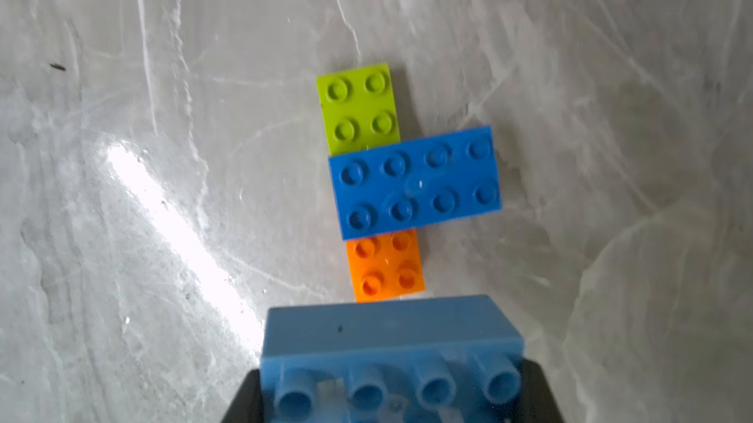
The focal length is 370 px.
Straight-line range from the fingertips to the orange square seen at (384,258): 72 millimeters.
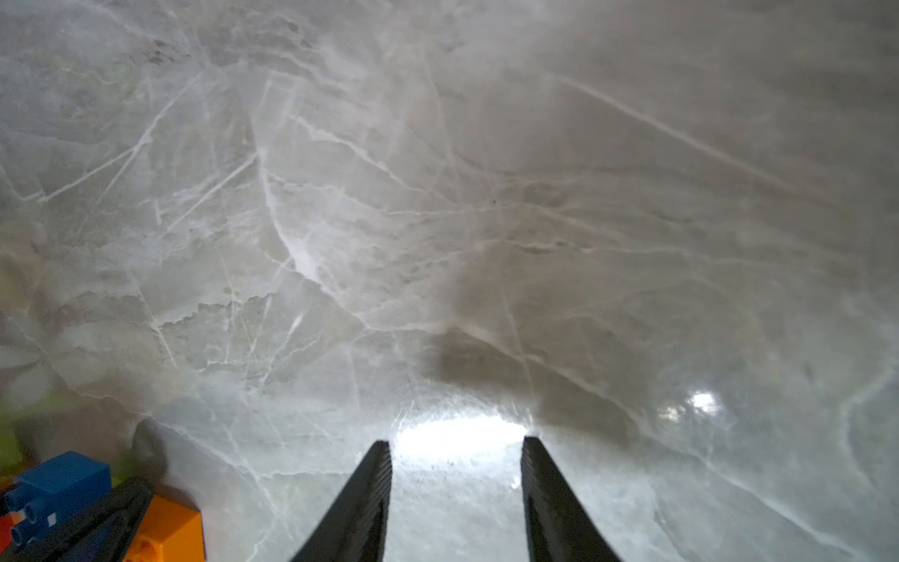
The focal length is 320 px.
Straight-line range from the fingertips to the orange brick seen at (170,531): 171 millimeters.
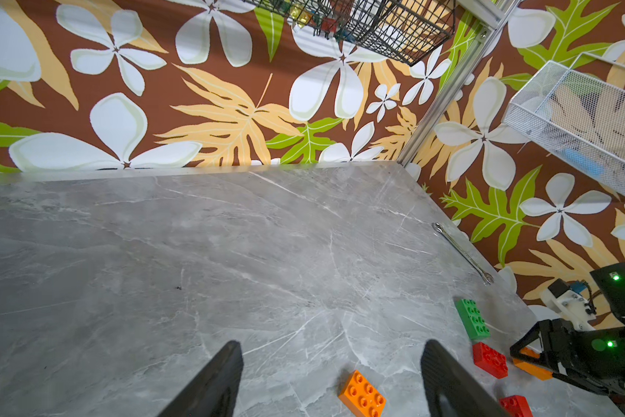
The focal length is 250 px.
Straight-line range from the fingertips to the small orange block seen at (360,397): 249 millimeters.
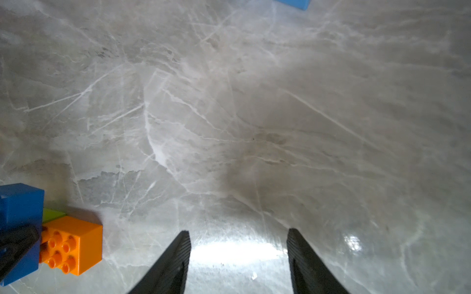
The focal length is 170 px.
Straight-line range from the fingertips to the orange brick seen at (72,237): 144 millimeters.
